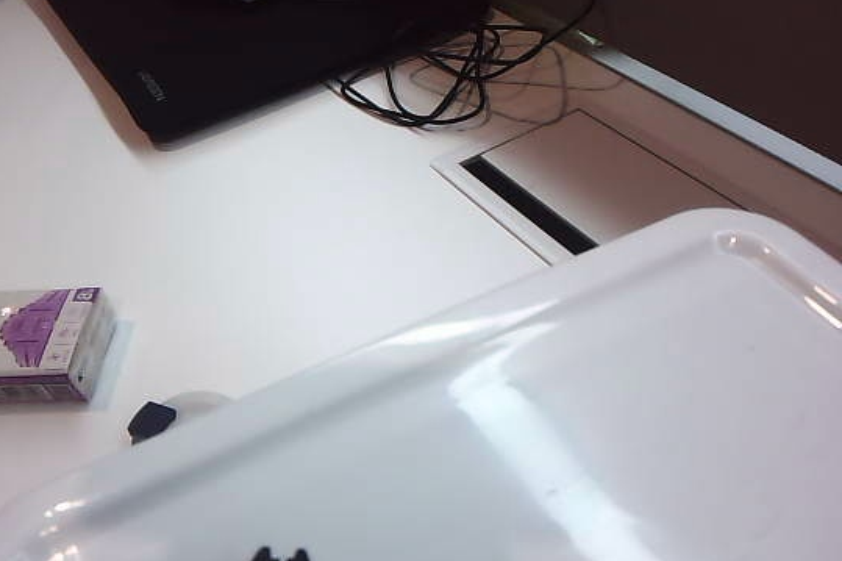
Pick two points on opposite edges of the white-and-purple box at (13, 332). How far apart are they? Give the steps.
Real size ≈ 5.5 cm
Endpoints: (12, 292), (15, 401)
Apparent size = √((15 − 12)² + (401 − 292)²) = 109 px
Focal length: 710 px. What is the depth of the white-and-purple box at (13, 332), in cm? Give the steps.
Depth = focal length × real size ÷ apparent size = 710 × 5.5 ÷ 109 = 35.8 cm
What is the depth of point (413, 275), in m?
0.378
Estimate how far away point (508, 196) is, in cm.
41.6
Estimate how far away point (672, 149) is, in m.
0.433
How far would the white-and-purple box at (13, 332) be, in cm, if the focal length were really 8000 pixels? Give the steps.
Depth = focal length × real size ÷ apparent size = 8000 × 5.5 ÷ 109 = 403.7 cm
